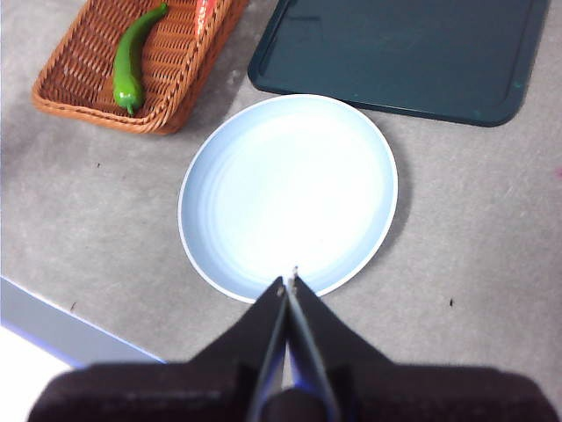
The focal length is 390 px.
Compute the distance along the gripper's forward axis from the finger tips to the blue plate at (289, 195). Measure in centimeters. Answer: 24.4 centimeters along the approach axis.
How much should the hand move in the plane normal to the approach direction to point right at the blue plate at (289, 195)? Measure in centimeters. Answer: Shift 0.1 centimeters right and 4.9 centimeters down.
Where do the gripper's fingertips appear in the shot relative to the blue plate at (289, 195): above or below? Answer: The gripper's fingertips appear below the blue plate at (289, 195) in the shot.
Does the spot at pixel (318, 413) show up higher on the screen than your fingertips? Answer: No.
